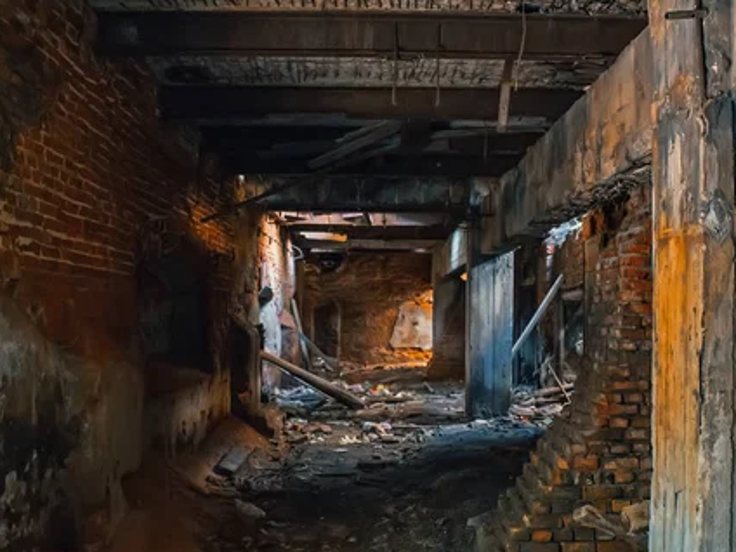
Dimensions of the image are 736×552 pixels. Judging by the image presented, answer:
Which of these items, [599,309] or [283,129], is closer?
[599,309]

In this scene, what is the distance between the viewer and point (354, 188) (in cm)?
799

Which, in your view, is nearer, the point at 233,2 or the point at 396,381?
the point at 233,2

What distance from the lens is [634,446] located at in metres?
3.77

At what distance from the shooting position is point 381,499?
17.7 ft

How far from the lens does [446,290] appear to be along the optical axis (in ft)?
43.8

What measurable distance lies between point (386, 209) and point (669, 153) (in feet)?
19.0

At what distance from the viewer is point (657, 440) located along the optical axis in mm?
2440

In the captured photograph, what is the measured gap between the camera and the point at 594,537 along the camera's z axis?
3.76 metres

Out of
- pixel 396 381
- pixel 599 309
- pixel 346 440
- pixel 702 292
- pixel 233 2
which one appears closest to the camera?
pixel 702 292

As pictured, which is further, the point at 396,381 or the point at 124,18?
the point at 396,381

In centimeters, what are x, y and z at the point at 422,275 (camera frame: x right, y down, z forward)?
(157, -2, 1725)

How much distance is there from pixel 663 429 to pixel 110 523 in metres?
3.20

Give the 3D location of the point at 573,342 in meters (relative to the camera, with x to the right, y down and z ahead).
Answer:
(3.80, 1.24, 11.08)

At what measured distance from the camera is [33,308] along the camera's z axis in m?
3.08

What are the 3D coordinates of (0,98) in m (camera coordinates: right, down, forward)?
(-1.70, -0.82, 2.85)

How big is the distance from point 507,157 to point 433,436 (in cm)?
375

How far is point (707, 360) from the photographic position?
2.11m

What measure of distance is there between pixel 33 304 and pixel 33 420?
1.96ft

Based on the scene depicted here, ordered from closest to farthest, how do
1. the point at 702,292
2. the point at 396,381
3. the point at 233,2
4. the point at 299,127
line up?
the point at 702,292
the point at 233,2
the point at 299,127
the point at 396,381

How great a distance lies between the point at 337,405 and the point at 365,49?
24.6 feet

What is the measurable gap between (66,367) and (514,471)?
410 centimetres

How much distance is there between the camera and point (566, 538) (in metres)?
3.75
